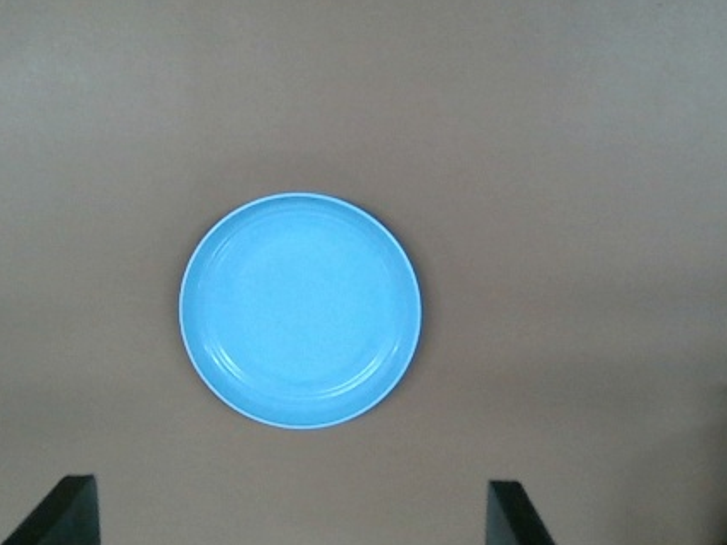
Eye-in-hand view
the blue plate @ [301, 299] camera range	56.3 cm
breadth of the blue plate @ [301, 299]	20.1 cm
